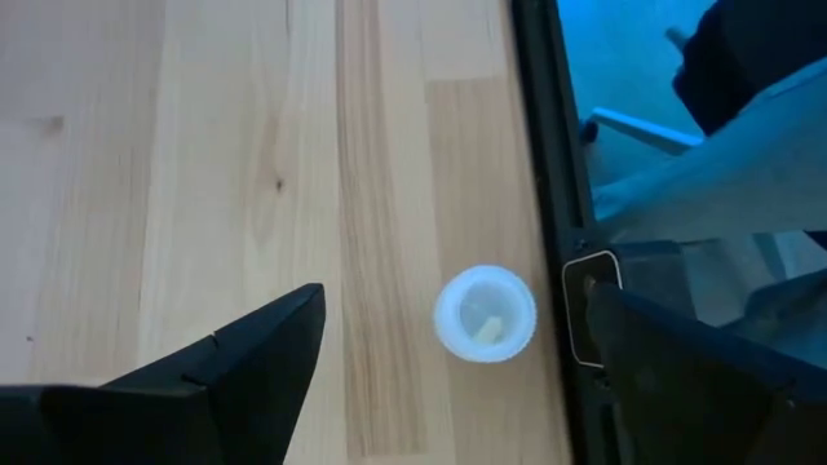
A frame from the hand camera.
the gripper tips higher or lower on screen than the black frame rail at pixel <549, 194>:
lower
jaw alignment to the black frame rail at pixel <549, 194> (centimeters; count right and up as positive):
6, 0
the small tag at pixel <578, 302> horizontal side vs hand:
right
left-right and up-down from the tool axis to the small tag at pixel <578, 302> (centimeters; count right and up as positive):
6, -3
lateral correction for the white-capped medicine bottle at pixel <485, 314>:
right
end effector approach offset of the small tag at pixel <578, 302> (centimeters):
6
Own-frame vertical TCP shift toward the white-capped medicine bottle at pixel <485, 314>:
down
